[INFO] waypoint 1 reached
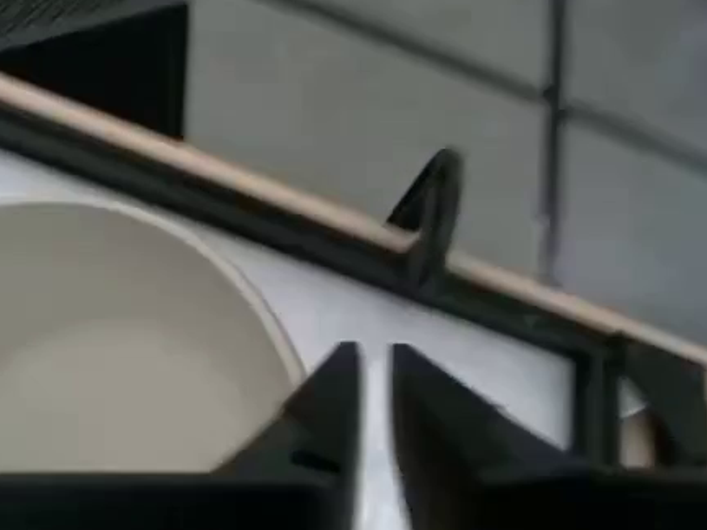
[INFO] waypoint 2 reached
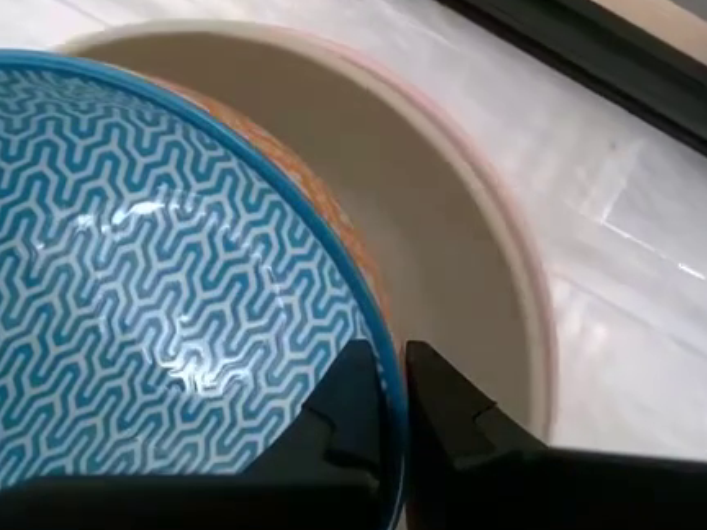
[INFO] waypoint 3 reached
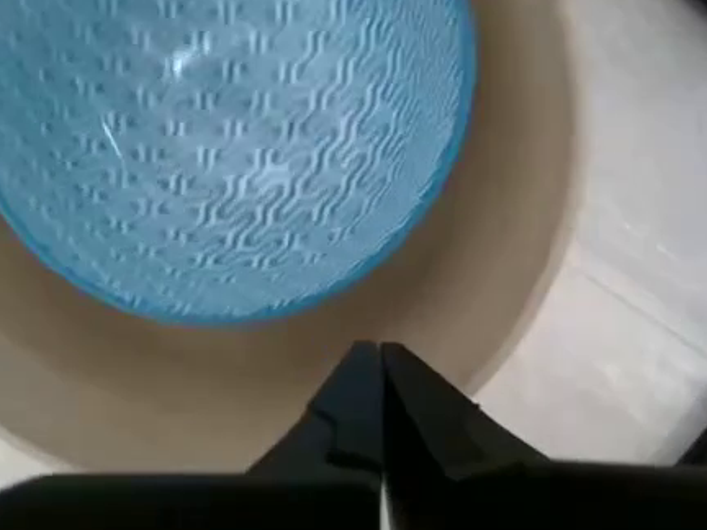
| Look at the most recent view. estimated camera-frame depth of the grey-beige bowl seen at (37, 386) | 22 cm. |
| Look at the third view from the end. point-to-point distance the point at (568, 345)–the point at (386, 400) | 24 cm. |
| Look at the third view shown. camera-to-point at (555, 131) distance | 22 cm. |
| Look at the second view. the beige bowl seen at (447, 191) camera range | 22 cm. |
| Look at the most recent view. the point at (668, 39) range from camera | 22 cm. |
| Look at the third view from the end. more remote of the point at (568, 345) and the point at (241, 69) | The point at (241, 69). |
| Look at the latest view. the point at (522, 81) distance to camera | 22 cm. |
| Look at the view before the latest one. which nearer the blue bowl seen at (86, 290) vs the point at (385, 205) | The blue bowl seen at (86, 290). |
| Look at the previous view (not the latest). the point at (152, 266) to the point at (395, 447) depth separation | 4 cm. |
